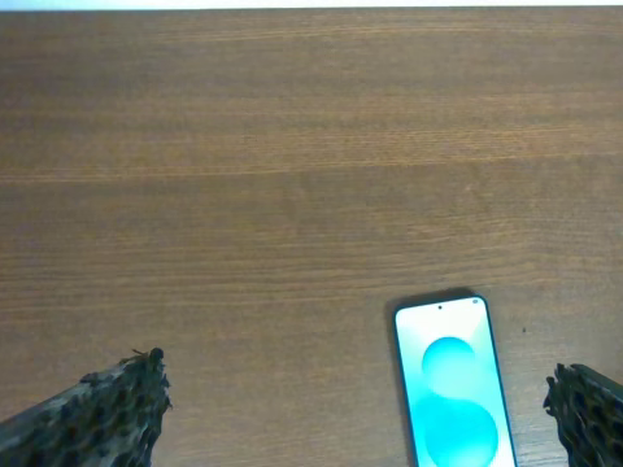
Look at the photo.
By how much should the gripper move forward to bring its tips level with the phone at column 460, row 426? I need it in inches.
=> 5.9in
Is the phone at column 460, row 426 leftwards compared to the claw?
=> no
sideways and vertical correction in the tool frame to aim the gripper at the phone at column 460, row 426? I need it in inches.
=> right by 2.8in and down by 7.7in
